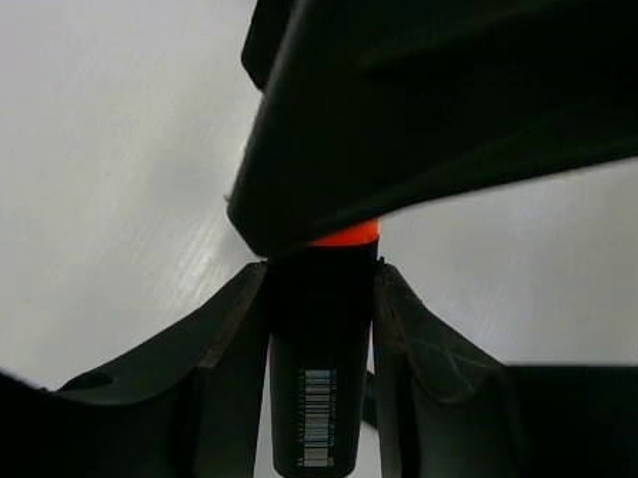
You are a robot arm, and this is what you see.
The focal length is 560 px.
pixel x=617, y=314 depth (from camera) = 39.7 cm.
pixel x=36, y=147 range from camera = 34.6 cm.
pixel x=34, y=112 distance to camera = 35.0 cm.
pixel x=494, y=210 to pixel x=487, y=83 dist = 33.7 cm.
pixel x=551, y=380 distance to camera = 3.3 cm.
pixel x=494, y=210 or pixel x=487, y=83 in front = Pixel x=487, y=83.
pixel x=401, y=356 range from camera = 8.6 cm.
